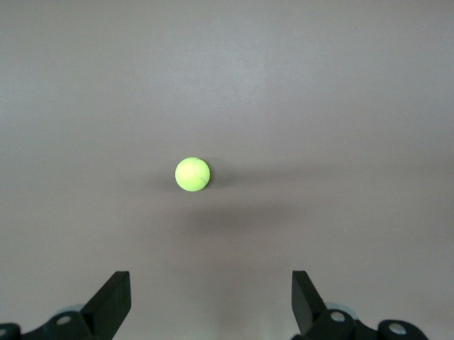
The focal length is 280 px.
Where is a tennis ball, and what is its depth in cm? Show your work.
Position in the image: (192, 175)
Endpoints: (174, 174), (210, 174)
Size in pixels = 210 - 174 = 36 px
Physical size: about 6.6 cm
Distance = focal length * physical size / size in pixels = 280 * 6.6 / 36 = 51.3 cm
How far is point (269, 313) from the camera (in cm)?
61.1
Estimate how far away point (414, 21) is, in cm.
47.8
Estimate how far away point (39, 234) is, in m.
0.592
